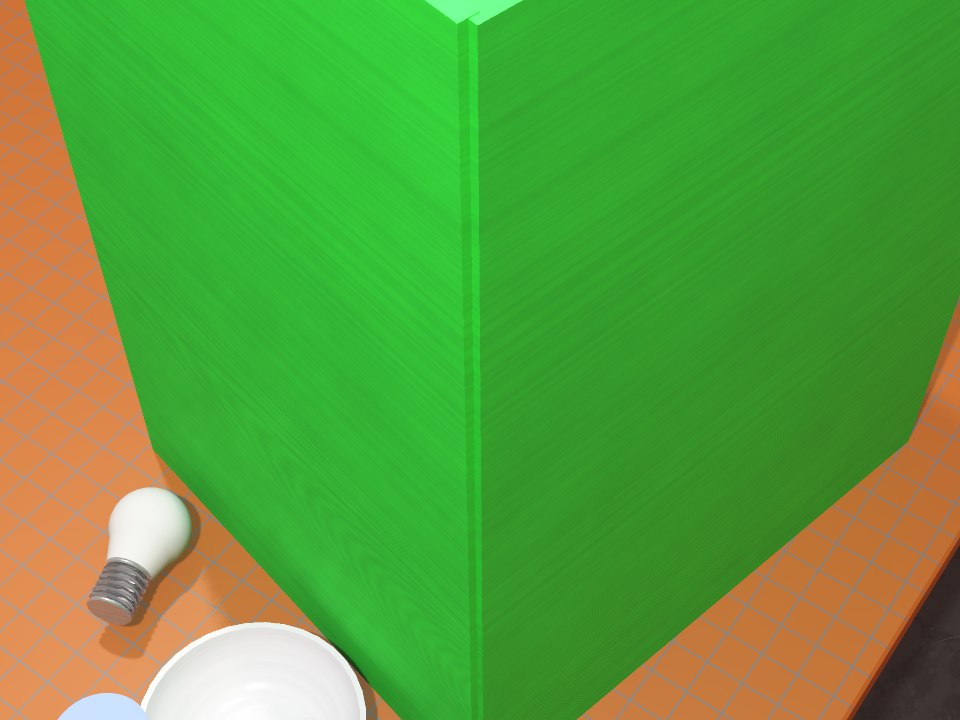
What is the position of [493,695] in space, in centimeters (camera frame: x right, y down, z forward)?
(0.6, 14.9, 68.8)

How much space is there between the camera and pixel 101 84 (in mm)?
631

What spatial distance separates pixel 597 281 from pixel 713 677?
0.35 metres

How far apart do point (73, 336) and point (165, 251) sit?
0.968 feet

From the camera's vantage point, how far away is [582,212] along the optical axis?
488 mm

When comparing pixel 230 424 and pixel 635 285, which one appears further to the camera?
pixel 230 424

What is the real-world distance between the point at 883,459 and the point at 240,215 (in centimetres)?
45.4

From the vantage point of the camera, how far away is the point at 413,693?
747mm

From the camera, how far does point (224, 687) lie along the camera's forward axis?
792mm

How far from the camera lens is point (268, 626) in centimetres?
78.8

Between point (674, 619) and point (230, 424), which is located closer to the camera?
point (230, 424)

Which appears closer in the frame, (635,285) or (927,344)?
(635,285)

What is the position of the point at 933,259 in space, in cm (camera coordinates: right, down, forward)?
(21.7, -4.8, 74.0)

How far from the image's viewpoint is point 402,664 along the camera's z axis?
0.74 metres

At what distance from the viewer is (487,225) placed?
455 millimetres

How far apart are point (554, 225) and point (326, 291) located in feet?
0.37

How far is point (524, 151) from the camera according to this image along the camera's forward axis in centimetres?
44.5
